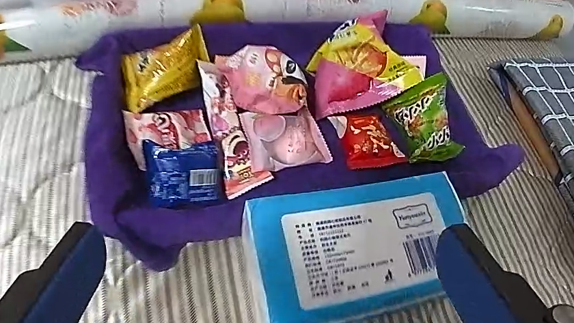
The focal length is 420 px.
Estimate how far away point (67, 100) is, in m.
0.375
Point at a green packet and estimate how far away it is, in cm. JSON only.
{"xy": [424, 116], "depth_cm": 35.0}
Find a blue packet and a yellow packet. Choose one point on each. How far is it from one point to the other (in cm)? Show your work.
Blue packet: pixel (183, 175), depth: about 30.2 cm
Yellow packet: pixel (163, 70), depth: about 35.1 cm
Offset across the image: about 8.6 cm
Depth offset = 35.1 - 30.2 = 4.9 cm
Total distance = sqrt(offset across the image^2 + depth offset^2) = sqrt(8.6^2 + 4.9^2) = 9.9 cm
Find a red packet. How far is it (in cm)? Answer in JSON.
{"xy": [369, 139], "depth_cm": 35.3}
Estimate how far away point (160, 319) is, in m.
0.261
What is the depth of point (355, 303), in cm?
23.1
